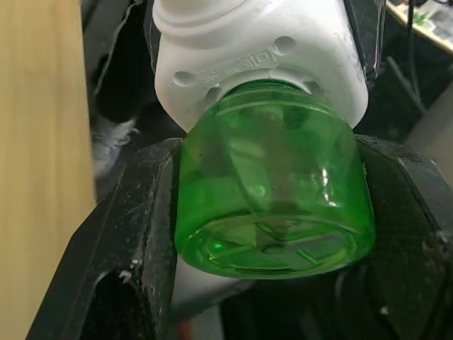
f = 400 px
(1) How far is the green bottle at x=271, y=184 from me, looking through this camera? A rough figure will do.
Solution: 7 centimetres
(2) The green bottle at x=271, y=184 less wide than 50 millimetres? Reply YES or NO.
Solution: YES
